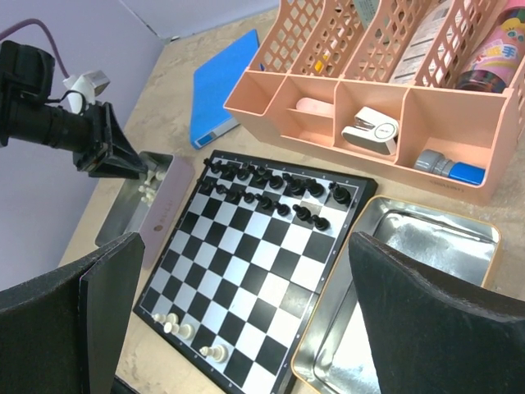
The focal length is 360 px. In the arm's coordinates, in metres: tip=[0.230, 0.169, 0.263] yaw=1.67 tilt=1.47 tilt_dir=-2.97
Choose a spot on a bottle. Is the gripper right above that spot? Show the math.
Bottle: pixel (503, 43)
Going straight down, the gripper lands at: (407, 336)
Offset right in the picture ≈ 0.159 m
Offset up in the picture ≈ 0.242 m
Picture right, in the arm's axes = (cos(yaw), sin(yaw)) = (cos(1.67), sin(1.67)) = (-0.099, 0.995)
Picture up, in the arm's axes = (-sin(yaw), cos(yaw)) = (-0.995, -0.099)
Move = offset right × picture right + offset up × picture up = 0.159 × (-0.099, 0.995) + 0.242 × (-0.995, -0.099) = (-0.257, 0.134) m
New position = tip + move = (0.230, 0.169) + (-0.257, 0.134) = (-0.027, 0.303) m
Length of the move = √((-0.257)² + 0.134²) = 0.290 m
Lined up (within 0.02 m)? 0.290 ≥ 0.02, so no
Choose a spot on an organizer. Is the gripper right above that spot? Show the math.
Organizer: pixel (386, 135)
Going straight down, the gripper lands at: (407, 336)
Offset right in the picture ≈ 0.035 m (measured parallel to the ground, though from here the point appears left of the landing spot)
Offset up in the picture ≈ 0.184 m
Picture right, in the arm's axes = (cos(yaw), sin(yaw)) = (cos(1.67), sin(1.67)) = (-0.099, 0.995)
Picture up, in the arm's axes = (-sin(yaw), cos(yaw)) = (-0.995, -0.099)
Move = offset right × picture right + offset up × picture up = 0.035 × (-0.099, 0.995) + 0.184 × (-0.995, -0.099) = (-0.187, 0.017) m
New position = tip + move = (0.230, 0.169) + (-0.187, 0.017) = (0.043, 0.186) m
Length of the move = √((-0.187)² + 0.017²) = 0.188 m
Lined up (within 0.02 m)? 0.188 ≥ 0.02, so no
